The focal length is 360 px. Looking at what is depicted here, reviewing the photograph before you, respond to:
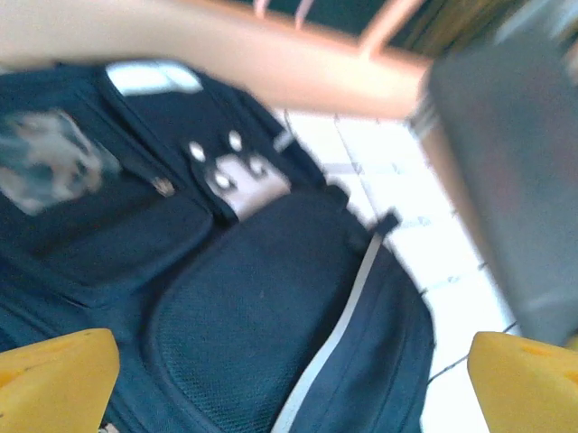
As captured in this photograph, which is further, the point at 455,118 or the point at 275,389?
the point at 275,389

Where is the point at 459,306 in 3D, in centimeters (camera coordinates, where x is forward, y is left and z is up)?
(52.7, -25.5, -13.0)

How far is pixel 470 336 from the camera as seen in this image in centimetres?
50.8

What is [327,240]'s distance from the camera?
30.5 cm

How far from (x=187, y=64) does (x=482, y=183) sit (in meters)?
0.34

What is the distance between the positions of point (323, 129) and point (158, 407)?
1.503 ft

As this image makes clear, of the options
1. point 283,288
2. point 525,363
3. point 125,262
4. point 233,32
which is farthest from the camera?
point 233,32

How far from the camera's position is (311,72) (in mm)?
500

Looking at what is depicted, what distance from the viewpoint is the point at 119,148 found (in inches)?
10.44

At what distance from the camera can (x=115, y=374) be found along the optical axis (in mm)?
94

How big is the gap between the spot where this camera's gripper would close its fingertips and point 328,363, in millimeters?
163

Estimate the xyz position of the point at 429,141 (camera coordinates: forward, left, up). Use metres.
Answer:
(0.722, -0.288, 0.157)

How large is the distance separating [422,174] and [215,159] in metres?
0.45

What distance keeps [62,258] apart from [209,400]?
11.4 cm

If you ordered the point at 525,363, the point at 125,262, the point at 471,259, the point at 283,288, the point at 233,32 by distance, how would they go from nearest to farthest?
the point at 525,363
the point at 125,262
the point at 283,288
the point at 233,32
the point at 471,259

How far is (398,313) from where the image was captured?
0.31 metres

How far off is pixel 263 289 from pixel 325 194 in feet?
0.51

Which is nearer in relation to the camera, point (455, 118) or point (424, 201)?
point (455, 118)

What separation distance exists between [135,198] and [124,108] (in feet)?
0.30

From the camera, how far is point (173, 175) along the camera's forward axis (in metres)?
0.27

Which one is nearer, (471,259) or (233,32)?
(233,32)

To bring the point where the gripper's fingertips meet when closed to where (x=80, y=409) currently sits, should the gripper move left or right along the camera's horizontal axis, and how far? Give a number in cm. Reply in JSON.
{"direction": "left", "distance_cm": 4.7}

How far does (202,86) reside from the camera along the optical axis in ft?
1.26

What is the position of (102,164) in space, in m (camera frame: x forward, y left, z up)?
(0.250, 0.130, 0.038)

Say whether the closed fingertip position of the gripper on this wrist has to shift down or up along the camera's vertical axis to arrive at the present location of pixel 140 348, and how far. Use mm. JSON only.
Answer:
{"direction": "down", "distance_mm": 36}

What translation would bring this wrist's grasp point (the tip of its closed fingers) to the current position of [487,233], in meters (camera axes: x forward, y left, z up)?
(0.086, -0.100, 0.027)

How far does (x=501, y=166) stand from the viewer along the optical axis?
0.19 m
